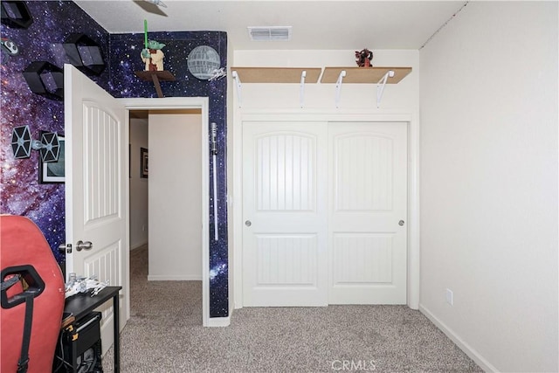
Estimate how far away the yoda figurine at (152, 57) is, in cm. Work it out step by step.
Endpoints: (151, 40), (151, 71)
Physical span ≈ 24.9 cm
Apparent span = 71 − 40 = 31 px
Focal length ≈ 300 px
Distance = focal length × physical span ÷ apparent span = 300 × 24.9 ÷ 31 = 241.0 cm
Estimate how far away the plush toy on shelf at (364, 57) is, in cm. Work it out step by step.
Endpoints: (364, 48), (364, 67)
Physical span ≈ 17.4 cm
Apparent span = 67 − 48 = 19 px
Distance = focal length × physical span ÷ apparent span = 300 × 17.4 ÷ 19 = 274.7 cm
